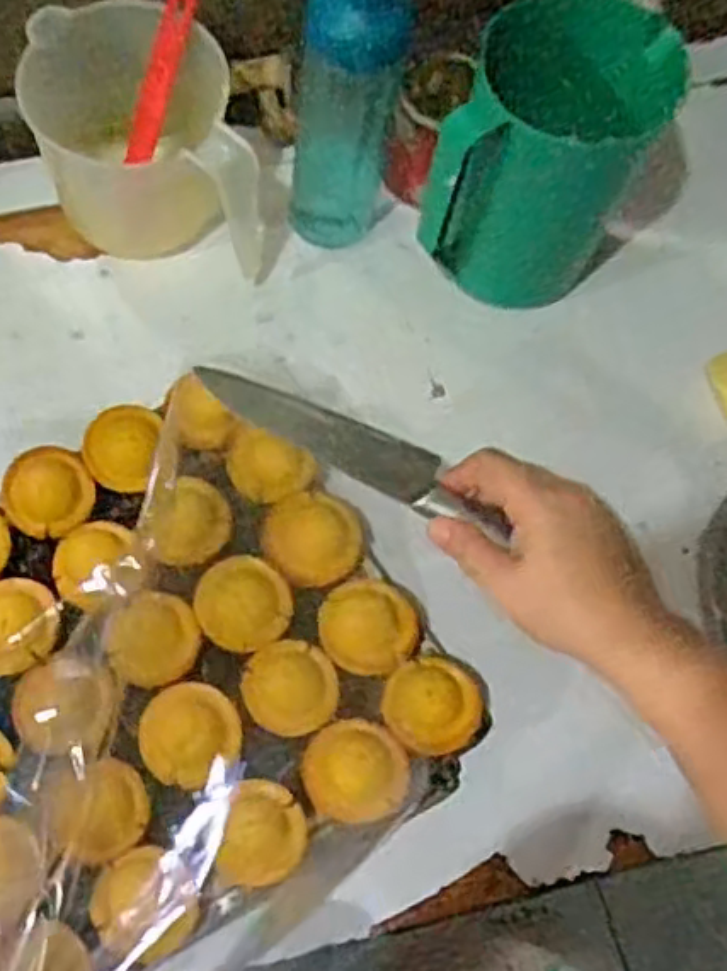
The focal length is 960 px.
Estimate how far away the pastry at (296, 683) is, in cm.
63.6
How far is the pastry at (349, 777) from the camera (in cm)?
61.1
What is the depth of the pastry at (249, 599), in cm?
65.4
